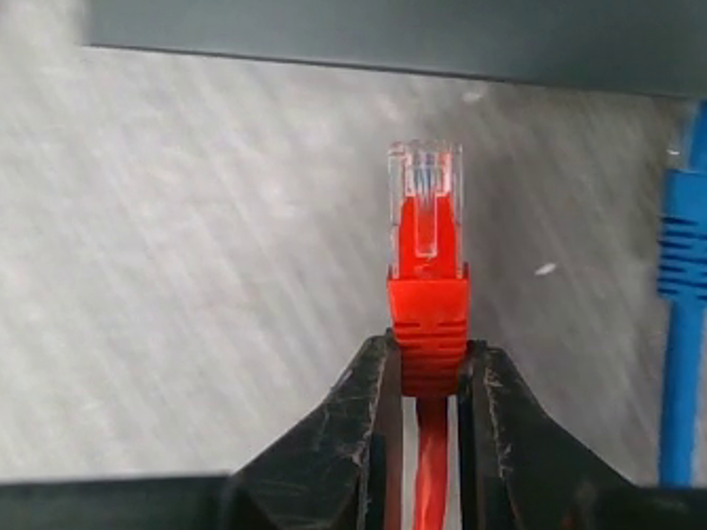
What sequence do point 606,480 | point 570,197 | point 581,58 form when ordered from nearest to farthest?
point 606,480, point 581,58, point 570,197

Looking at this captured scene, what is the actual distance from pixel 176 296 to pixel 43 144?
0.04 metres

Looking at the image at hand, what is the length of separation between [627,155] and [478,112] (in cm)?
2.8

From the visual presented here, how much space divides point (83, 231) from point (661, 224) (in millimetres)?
107

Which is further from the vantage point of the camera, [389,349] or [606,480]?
[389,349]

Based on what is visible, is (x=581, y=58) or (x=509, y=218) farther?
(x=509, y=218)

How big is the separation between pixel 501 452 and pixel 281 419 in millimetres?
81

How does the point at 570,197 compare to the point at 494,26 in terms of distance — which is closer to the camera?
the point at 494,26

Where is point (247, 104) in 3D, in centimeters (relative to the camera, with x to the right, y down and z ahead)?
(-1.9, -2.9, 15.3)

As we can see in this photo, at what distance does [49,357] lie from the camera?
6.73 inches

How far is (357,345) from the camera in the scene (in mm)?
160

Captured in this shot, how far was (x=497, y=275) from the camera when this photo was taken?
0.502ft

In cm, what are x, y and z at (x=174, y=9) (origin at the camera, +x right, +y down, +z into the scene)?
(-2.6, -3.8, 12.7)

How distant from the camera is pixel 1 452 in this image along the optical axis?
17.7 cm

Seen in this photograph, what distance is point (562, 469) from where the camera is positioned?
3.37 inches

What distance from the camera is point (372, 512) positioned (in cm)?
8.3

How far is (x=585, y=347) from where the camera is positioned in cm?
15.3

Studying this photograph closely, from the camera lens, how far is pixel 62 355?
17.0 centimetres

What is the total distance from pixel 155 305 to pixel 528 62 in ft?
0.28

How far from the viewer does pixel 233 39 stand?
126 millimetres

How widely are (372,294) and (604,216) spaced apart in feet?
0.15

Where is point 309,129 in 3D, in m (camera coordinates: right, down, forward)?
(-0.008, -0.025, 0.153)

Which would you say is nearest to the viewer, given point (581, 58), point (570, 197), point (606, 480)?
point (606, 480)
